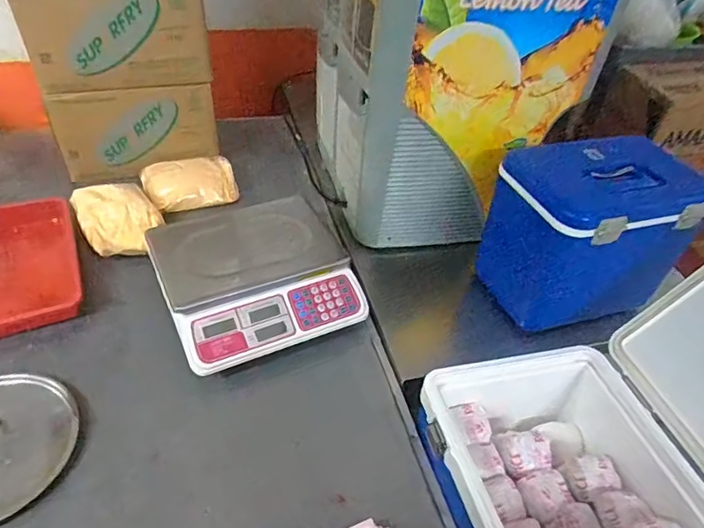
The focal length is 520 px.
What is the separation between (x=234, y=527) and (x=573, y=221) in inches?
26.27

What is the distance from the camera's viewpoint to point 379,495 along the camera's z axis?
75.5 centimetres

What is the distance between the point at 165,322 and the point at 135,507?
305 millimetres

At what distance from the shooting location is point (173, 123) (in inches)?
47.35

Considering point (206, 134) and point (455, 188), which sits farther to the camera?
point (206, 134)

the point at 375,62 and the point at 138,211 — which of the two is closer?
the point at 375,62

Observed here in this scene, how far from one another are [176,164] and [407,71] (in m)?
0.626

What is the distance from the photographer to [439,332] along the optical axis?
1255 millimetres

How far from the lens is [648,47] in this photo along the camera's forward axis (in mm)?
1394

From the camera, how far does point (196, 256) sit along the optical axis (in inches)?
36.50

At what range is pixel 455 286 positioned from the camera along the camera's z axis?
3.880 feet

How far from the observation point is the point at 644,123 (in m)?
1.458

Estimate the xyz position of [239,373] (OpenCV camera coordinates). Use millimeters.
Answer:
(-185, 181, 855)

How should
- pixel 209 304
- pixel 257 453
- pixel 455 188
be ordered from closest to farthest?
pixel 257 453 → pixel 209 304 → pixel 455 188

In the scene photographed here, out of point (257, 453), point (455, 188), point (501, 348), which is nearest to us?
point (257, 453)

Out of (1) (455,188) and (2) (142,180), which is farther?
(2) (142,180)

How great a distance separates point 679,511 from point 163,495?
0.707m

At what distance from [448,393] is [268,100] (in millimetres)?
987

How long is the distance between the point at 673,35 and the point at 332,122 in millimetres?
1113

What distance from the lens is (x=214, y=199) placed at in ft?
4.009

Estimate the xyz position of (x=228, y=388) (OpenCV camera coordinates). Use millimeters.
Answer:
(-200, 201, 836)

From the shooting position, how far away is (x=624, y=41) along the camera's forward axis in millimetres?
1526

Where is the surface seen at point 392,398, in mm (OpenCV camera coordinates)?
(67, 224, 869)
